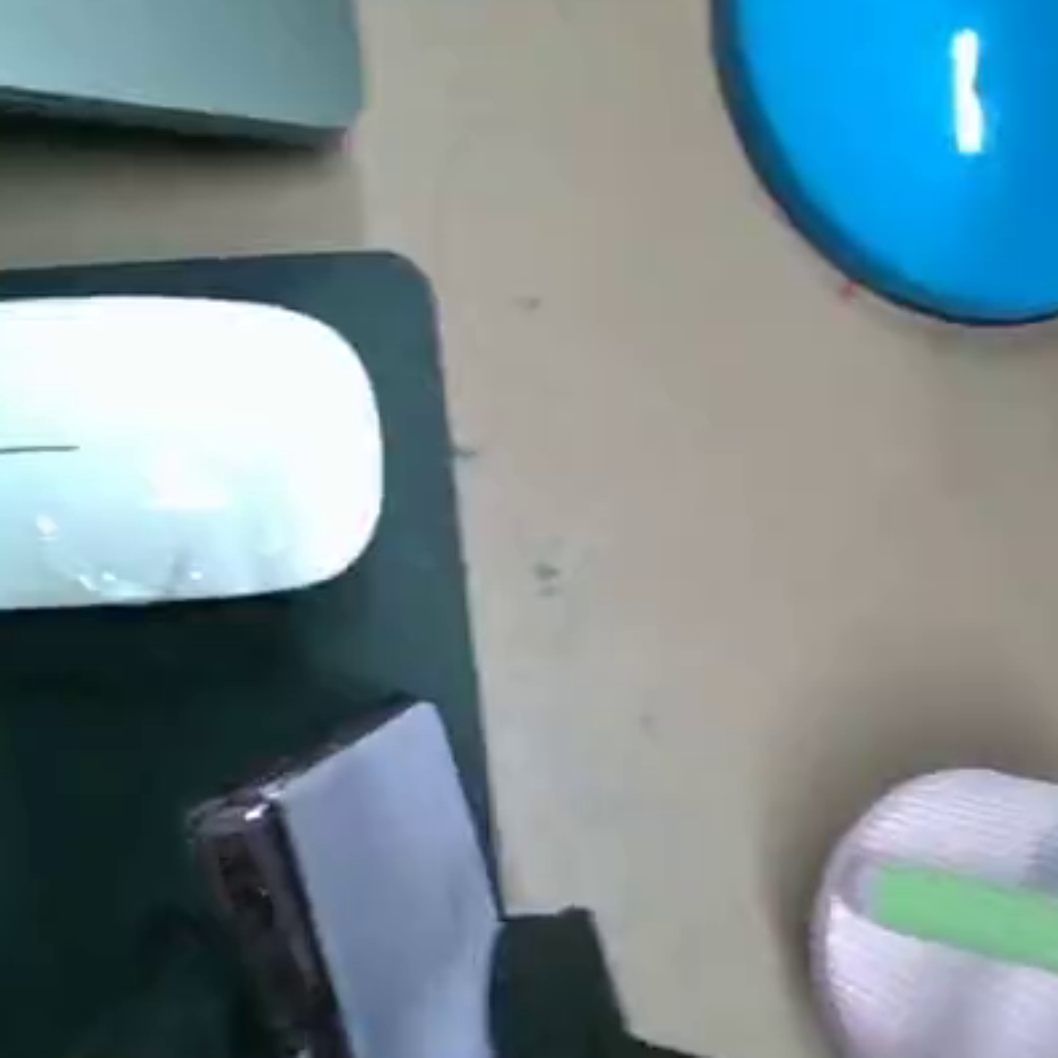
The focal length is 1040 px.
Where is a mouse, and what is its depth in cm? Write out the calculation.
Location: (84, 452)
Edge pixels: (73, 297), (86, 604)
Size in the image = √((86 - 73)² + (604 - 297)²) = 307 px
True size ≈ 5.6 cm
Distance = focal length × true size / size in the image = 1040 × 5.6 / 307 = 19.0 cm
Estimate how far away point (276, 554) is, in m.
0.197
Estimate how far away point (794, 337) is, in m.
0.243
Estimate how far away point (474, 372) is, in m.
0.228
